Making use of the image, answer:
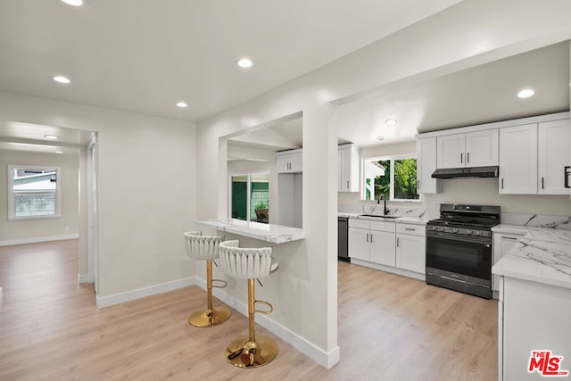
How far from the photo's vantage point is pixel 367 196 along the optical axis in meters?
5.61

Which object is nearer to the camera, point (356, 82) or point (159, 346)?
point (356, 82)

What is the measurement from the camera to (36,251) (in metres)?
6.20

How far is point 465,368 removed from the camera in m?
2.18

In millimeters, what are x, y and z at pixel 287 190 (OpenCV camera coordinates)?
(49, 0, 6164)

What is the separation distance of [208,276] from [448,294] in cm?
304

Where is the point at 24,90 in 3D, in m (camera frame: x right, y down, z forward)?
(-2.63, -1.01, 2.85)

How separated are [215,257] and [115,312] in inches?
55.1

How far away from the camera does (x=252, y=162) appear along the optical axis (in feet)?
21.2

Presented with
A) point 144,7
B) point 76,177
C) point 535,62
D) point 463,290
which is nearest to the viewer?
point 144,7

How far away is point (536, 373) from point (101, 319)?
368cm

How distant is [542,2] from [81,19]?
2.44 m

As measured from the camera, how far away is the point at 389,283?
4125 mm

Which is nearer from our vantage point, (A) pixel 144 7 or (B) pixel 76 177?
(A) pixel 144 7

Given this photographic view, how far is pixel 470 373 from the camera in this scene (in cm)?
213

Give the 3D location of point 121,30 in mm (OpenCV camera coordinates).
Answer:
(-1053, -1028, 1818)

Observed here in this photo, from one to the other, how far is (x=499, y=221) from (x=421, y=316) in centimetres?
187

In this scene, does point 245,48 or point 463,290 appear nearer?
point 245,48

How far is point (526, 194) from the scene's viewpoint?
3514mm

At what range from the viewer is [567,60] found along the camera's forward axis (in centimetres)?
240

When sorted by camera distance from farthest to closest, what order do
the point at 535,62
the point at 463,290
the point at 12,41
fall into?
the point at 463,290, the point at 535,62, the point at 12,41

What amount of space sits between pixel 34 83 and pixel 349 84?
2912mm

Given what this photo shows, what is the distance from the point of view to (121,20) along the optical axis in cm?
171
